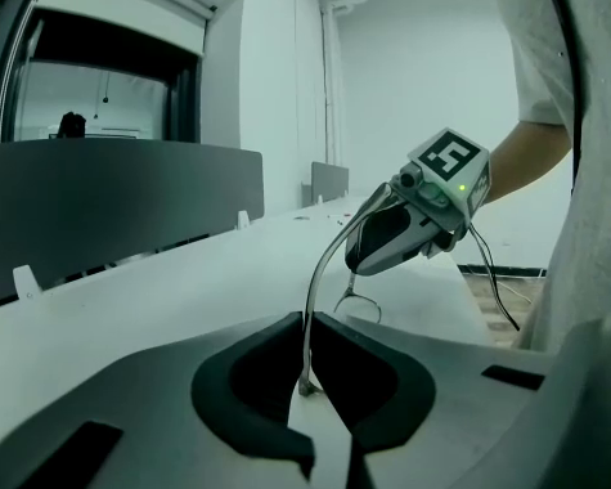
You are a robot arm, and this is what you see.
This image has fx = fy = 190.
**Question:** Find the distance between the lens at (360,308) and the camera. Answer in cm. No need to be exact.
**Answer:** It's roughly 24 cm from the lens.

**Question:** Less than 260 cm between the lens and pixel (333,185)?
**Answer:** yep

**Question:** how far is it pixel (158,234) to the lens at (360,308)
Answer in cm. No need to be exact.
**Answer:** It comes to 45 cm.

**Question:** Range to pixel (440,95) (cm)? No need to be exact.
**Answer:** It's 124 cm away.

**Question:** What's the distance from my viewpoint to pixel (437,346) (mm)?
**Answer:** 60 mm from the camera.

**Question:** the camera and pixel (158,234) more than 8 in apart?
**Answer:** yep

